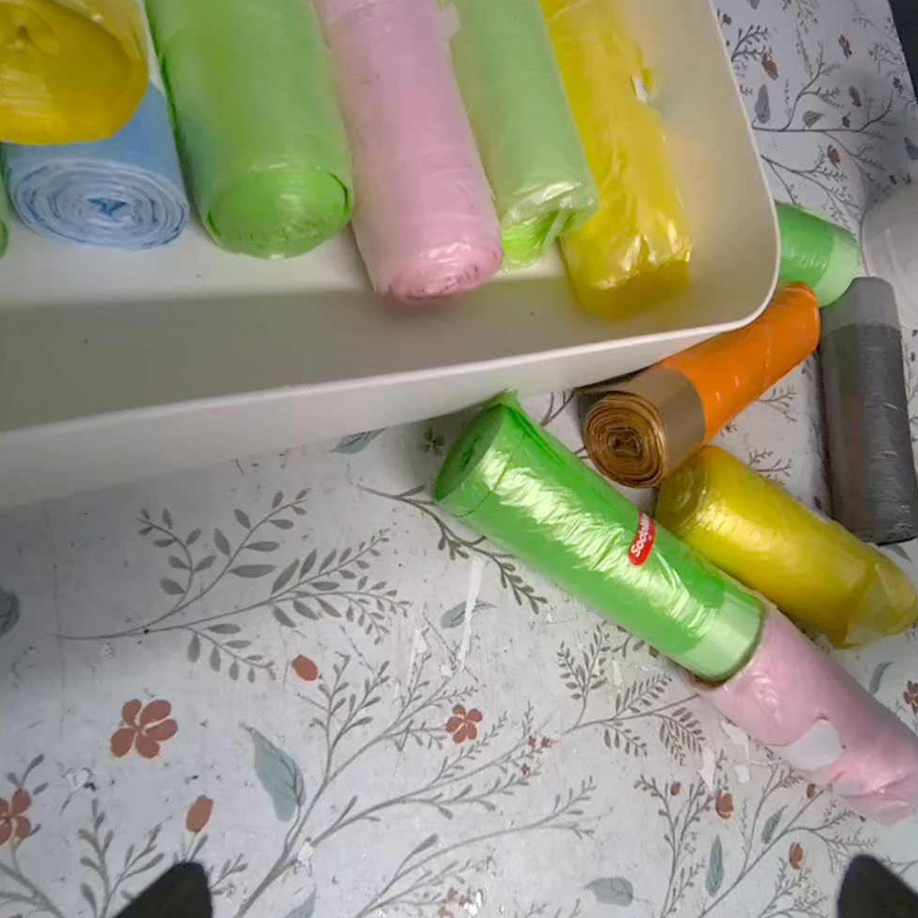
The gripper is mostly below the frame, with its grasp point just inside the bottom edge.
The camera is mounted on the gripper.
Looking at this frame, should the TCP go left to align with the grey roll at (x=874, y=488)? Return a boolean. false
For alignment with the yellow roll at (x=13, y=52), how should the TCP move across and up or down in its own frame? left 11 cm and up 11 cm
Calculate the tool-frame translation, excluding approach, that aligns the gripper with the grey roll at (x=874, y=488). right 20 cm and down 5 cm
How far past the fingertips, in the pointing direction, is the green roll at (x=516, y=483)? about 14 cm
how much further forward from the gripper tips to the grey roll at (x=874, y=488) about 26 cm
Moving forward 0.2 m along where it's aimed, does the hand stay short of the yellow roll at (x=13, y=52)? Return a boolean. false
